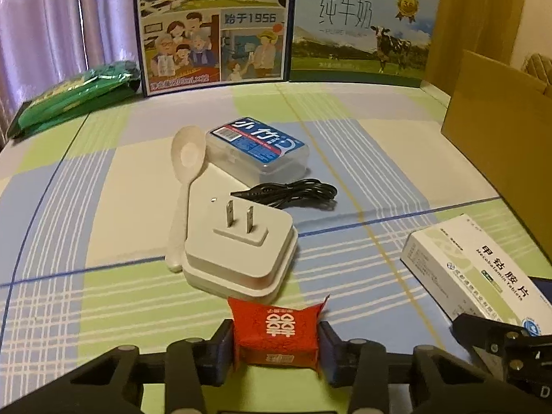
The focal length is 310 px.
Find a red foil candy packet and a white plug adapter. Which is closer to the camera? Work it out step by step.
Red foil candy packet: pixel (269, 334), depth ≈ 14.0 cm
White plug adapter: pixel (239, 254), depth ≈ 17.7 cm
Depths: 14.0 < 17.7
Closer: red foil candy packet
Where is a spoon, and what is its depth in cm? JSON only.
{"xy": [188, 146], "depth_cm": 27.6}
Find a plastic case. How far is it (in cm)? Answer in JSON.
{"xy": [251, 150], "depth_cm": 24.2}
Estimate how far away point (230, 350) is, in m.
0.126
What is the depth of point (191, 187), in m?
0.255
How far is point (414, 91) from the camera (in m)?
0.485
